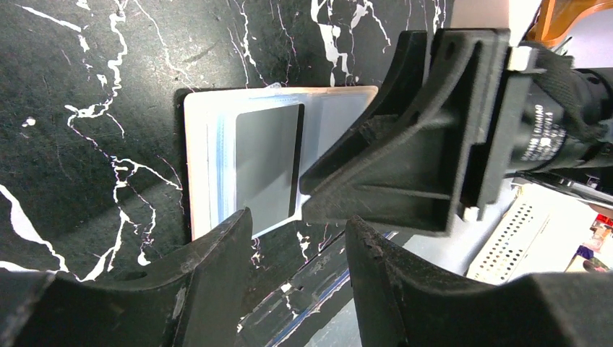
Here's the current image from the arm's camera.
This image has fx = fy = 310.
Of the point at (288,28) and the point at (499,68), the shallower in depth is the point at (499,68).
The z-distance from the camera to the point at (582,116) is 6.1 inches.
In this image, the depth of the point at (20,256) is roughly 5.5 inches.
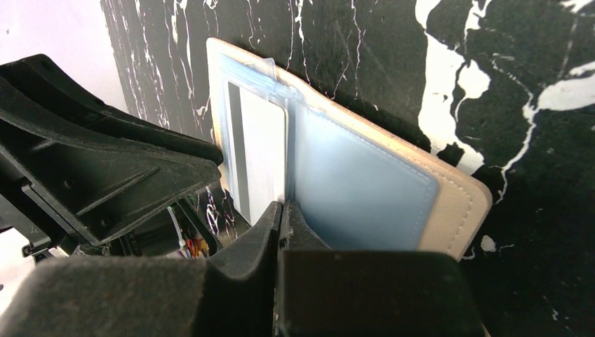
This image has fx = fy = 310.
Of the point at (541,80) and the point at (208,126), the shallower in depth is the point at (541,80).
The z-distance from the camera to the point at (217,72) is 7.0 inches.
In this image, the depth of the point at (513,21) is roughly 2.5 inches.
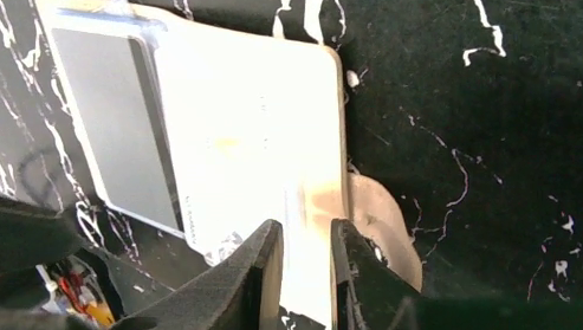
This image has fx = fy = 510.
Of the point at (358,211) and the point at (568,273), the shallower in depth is the point at (568,273).
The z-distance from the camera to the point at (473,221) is 5.3 inches.
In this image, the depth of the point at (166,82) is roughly 7.3 inches.
